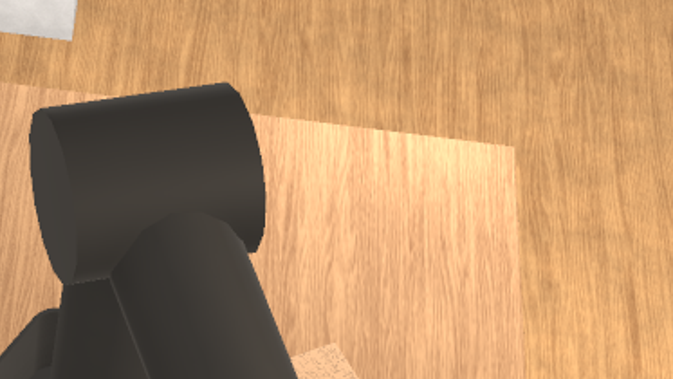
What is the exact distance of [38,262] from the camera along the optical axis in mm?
1747

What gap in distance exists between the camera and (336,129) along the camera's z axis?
1.909m

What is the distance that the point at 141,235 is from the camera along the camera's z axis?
1.004m

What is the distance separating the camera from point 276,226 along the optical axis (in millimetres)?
1816

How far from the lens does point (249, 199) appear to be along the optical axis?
40.08 inches

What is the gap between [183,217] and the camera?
3.300ft

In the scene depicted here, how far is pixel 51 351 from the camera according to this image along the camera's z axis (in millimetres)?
1657
